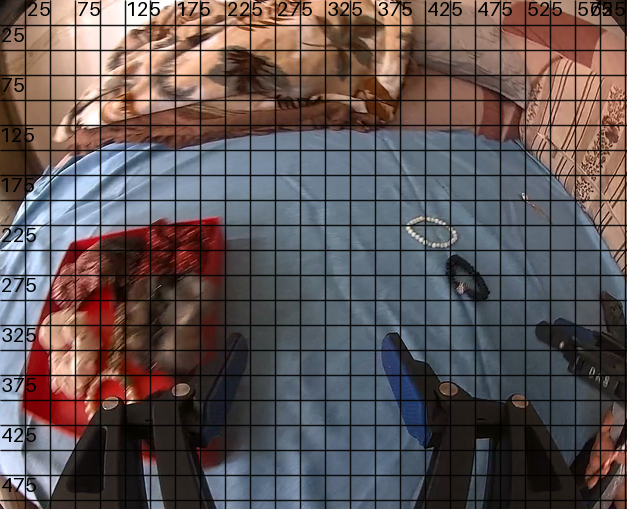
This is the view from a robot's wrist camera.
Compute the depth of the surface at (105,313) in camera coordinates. 211 millimeters
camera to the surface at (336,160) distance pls 391 millimeters
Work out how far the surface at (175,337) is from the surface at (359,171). 328 millimeters
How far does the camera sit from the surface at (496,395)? 167 millimeters
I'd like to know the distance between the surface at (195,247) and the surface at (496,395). 324 millimeters
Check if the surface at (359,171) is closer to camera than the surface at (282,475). nope
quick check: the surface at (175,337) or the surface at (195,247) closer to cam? the surface at (175,337)
